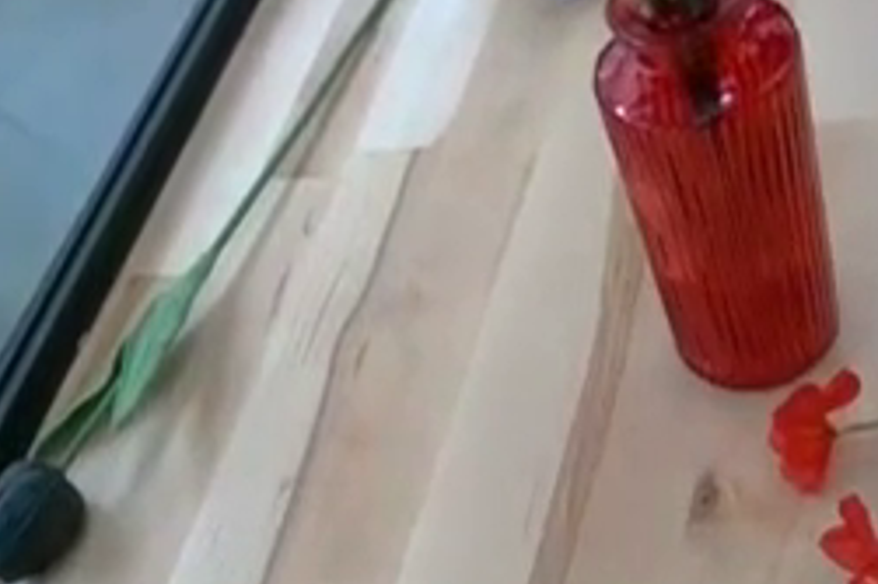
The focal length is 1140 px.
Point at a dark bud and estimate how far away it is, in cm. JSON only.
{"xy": [36, 505], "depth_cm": 41.2}
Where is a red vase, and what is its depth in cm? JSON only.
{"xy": [697, 82], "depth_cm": 26.7}
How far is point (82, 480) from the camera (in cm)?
44.6
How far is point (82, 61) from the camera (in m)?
2.306
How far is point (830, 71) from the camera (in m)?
0.408
